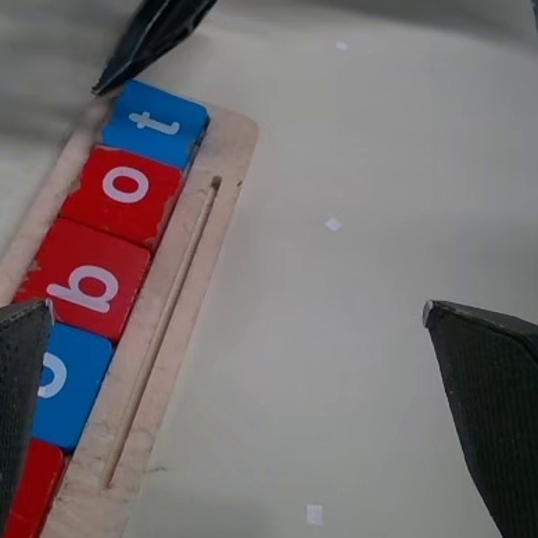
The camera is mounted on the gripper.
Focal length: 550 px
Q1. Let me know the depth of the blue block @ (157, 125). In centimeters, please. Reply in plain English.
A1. Measured from the camera, the blue block @ (157, 125) is 18.3 centimeters away.

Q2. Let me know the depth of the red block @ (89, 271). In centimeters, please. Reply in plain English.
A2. Measured from the camera, the red block @ (89, 271) is 15.7 centimeters away.

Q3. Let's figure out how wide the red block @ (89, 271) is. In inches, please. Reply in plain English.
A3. A gripper closing on the red block @ (89, 271) needs an opening of about 1.2 inches.

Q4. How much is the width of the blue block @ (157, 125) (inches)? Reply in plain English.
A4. To fit around the blue block @ (157, 125), the fingers should spread 1.2 inches.

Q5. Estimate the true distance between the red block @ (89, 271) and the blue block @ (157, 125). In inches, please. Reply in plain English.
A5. The actual distance between the red block @ (89, 271) and the blue block @ (157, 125) is close to 2.3 inches.

